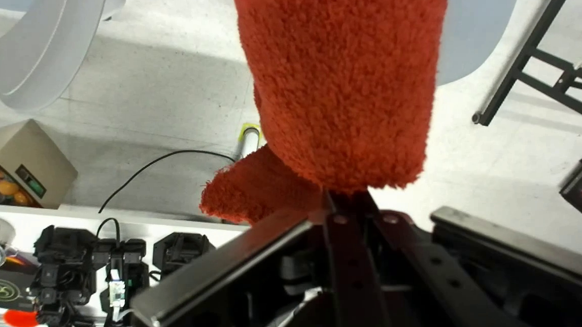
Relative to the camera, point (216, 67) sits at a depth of 130.3 cm.
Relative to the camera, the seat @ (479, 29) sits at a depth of 80.2 cm.
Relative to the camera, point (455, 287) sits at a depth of 8.7 cm.
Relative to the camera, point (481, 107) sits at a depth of 151.0 cm.
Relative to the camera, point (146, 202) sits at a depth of 156.1 cm.
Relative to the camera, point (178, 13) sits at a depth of 119.8 cm.
